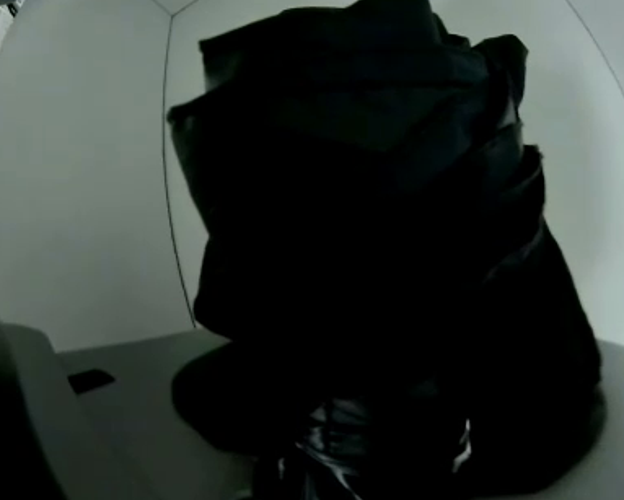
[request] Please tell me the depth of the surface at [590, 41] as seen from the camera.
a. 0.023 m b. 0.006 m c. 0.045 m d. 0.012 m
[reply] c.
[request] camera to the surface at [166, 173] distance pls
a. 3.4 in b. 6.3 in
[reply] b.
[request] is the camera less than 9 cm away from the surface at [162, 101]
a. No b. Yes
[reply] a.
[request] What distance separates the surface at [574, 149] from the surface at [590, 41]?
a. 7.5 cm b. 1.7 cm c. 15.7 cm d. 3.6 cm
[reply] a.
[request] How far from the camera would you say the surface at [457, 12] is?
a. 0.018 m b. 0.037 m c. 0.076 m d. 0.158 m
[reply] c.
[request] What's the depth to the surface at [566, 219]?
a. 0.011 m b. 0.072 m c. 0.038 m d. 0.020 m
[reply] b.
